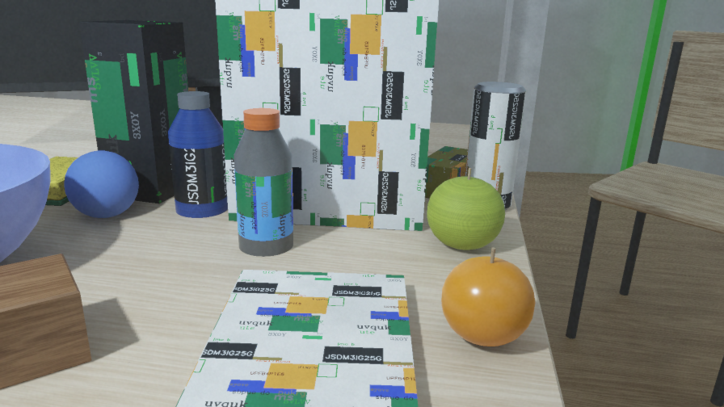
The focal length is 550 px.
- Please determine whether the can @ <496, 135> is closer to the camera than the bottle @ <263, 186>.
- no
- Tell me the distance from the viewpoint to pixel <411, 320>. Use a full sentence.
- From the lens, pixel <411, 320> is about 38.8 centimeters away.
- Compared with pixel <561, 218>, is the box @ <136, 94> closer to the camera?
- yes
